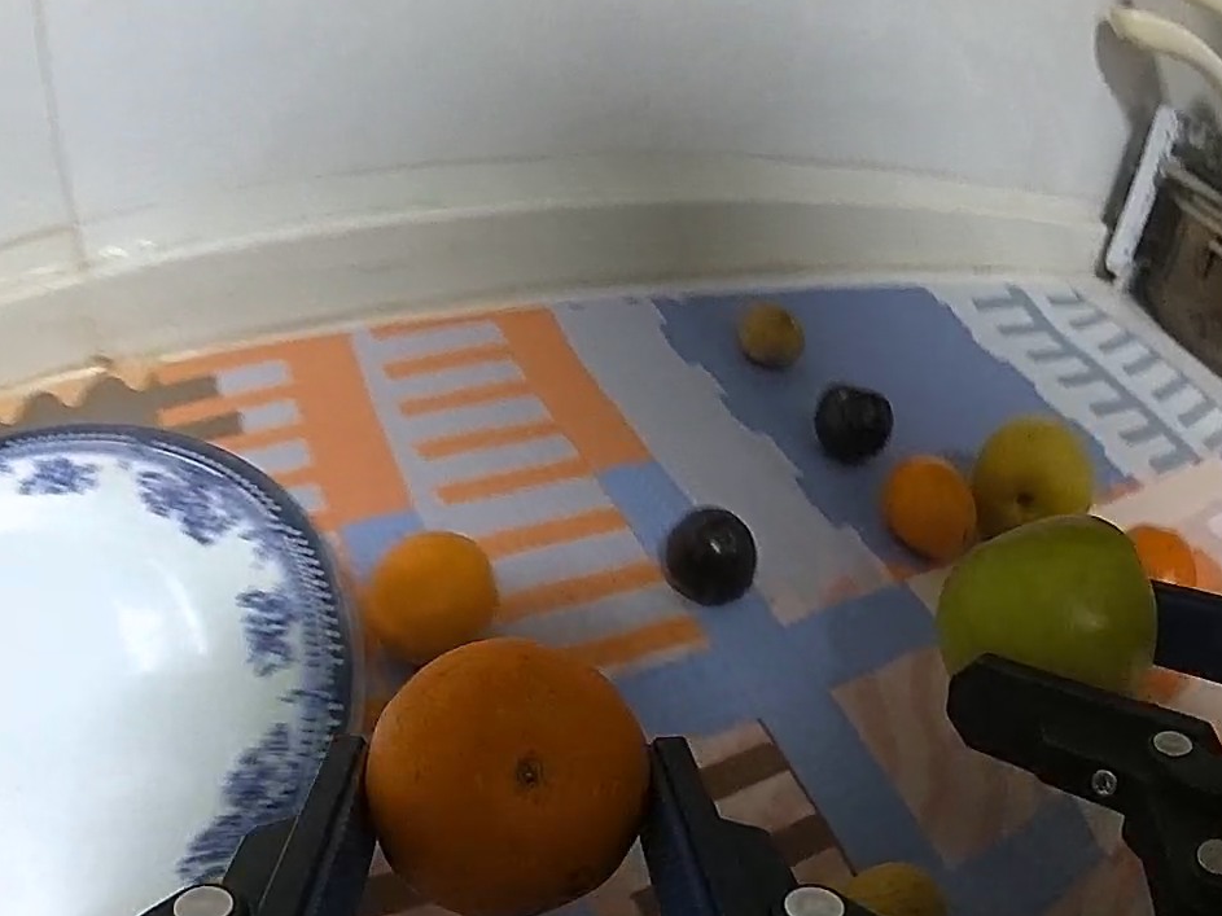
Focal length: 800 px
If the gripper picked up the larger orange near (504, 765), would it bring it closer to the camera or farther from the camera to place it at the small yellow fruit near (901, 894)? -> Farther.
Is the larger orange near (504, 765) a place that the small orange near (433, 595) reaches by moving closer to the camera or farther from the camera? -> Closer.
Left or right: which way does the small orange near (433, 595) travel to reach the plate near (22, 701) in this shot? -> Left.
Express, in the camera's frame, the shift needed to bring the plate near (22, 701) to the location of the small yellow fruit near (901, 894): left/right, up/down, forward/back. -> Right: 212 mm; down: 32 mm; back: 41 mm.
